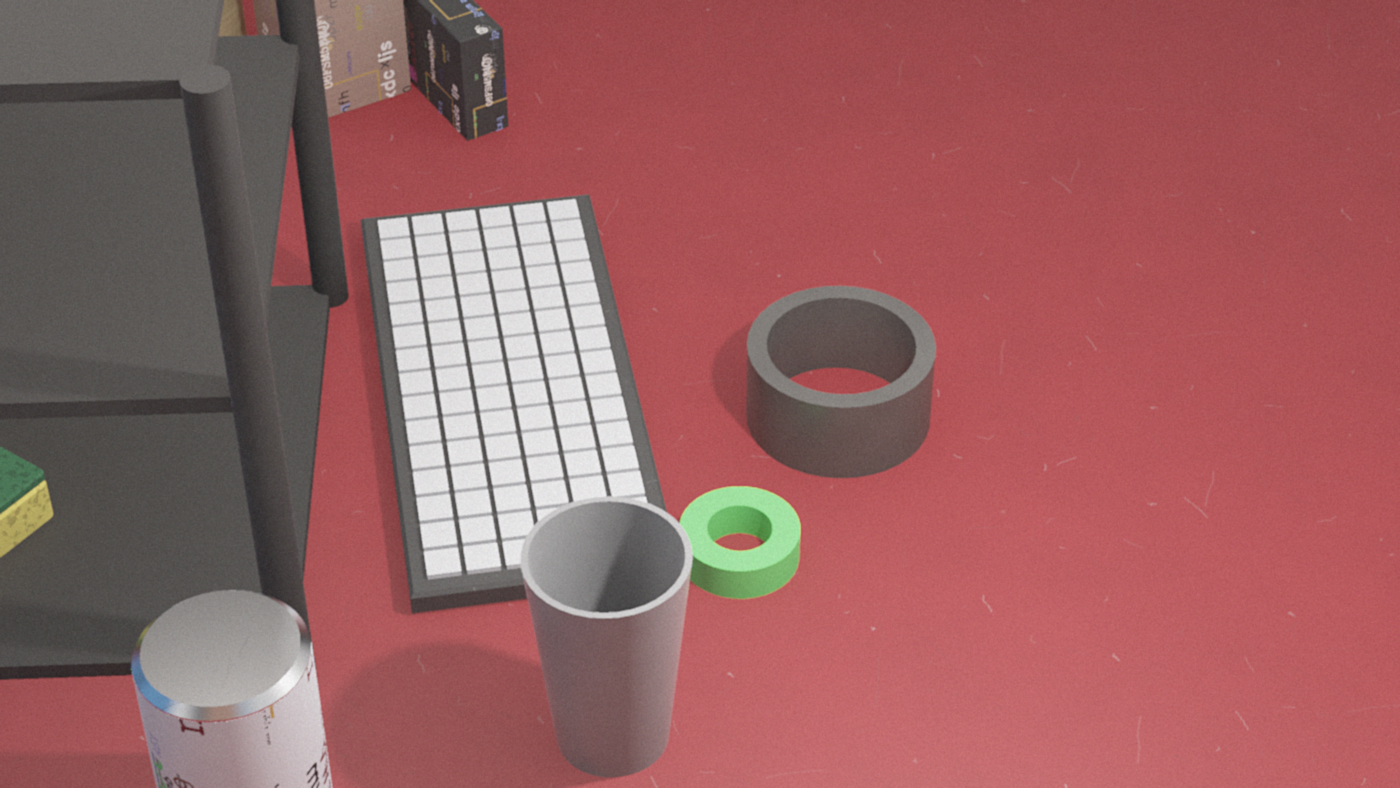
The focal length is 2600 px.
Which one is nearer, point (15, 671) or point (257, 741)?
point (257, 741)

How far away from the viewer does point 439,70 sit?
153.1cm

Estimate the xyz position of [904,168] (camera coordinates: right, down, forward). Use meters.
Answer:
(0.119, -0.131, 1.513)

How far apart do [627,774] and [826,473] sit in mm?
219

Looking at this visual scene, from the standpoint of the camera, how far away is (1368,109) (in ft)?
5.11

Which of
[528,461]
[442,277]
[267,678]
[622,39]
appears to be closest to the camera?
[267,678]

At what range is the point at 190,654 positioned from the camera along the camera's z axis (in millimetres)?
1074

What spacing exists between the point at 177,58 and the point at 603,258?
45.0 cm

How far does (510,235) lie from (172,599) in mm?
309

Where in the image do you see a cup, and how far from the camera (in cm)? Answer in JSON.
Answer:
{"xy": [614, 652], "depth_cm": 110.1}

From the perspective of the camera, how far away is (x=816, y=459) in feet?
4.29

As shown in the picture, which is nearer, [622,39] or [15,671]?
[15,671]

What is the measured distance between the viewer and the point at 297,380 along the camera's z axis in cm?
135.9

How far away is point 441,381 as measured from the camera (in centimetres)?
134.5

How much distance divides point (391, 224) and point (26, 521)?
286 mm

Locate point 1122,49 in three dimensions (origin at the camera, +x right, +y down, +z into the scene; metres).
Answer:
(0.261, -0.213, 1.606)

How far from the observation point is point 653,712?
1.14 meters

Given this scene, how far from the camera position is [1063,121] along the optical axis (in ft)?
5.08
